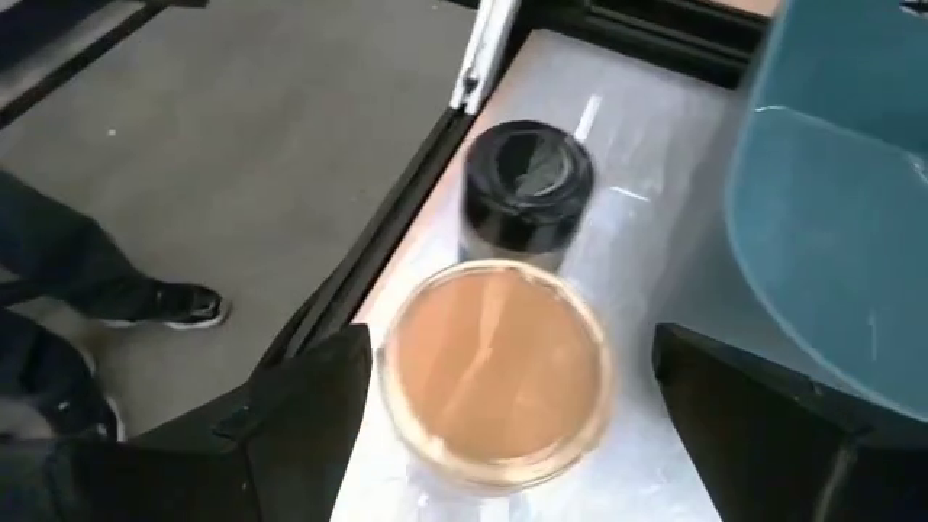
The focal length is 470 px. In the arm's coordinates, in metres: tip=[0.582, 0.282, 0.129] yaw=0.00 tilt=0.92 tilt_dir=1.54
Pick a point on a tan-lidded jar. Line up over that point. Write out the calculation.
Tan-lidded jar: at (496, 369)
Spot straight below the gripper: (508, 372)
Error right in the picture: about -0.003 m
Error up in the picture: about 0.002 m
Picture right, in the arm's axes = (cos(yaw), sin(yaw)) = (cos(0.00), sin(0.00)) = (1.000, 0.000)
Picture up, in the arm's axes = (-sin(yaw), cos(yaw)) = (0.000, 1.000)
Move = error right * picture right + error up * picture up = -0.003 * (1.000, 0.000) + 0.002 * (0.000, 1.000) = (-0.003, 0.002) m
New position = tip + move = (0.582, 0.282) + (-0.003, 0.002) = (0.579, 0.284) m
Distance to move = sqrt((-0.003)^2 + 0.002^2) = 0.004 m
Lined up before moving (within 0.02 m)? 0.004 < 0.02, so yes
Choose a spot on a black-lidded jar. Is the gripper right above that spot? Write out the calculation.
Black-lidded jar: at (525, 186)
Spot straight below the gripper: (508, 372)
Error right in the picture: about 0.007 m
Error up in the picture: about 0.058 m
Picture right, in the arm's axes = (cos(yaw), sin(yaw)) = (cos(0.00), sin(0.00)) = (1.000, 0.000)
Picture up, in the arm's axes = (-sin(yaw), cos(yaw)) = (0.000, 1.000)
Move = error right * picture right + error up * picture up = 0.007 * (1.000, 0.000) + 0.058 * (0.000, 1.000) = (0.007, 0.058) m
New position = tip + move = (0.582, 0.282) + (0.007, 0.058) = (0.589, 0.340) m
Distance to move = sqrt(0.007^2 + 0.058^2) = 0.058 m
Lined up (within 0.02 m)? 0.058 >= 0.02, so no
